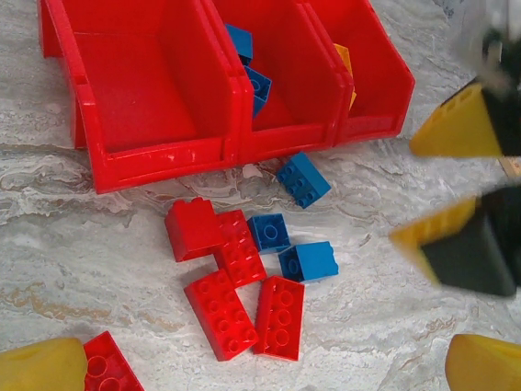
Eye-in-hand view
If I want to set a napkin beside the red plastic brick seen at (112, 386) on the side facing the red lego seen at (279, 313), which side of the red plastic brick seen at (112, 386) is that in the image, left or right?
right
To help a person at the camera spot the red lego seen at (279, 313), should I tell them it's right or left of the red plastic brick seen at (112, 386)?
right
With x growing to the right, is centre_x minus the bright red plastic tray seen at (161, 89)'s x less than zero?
no
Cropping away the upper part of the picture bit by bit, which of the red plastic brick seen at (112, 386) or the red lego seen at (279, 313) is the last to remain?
the red plastic brick
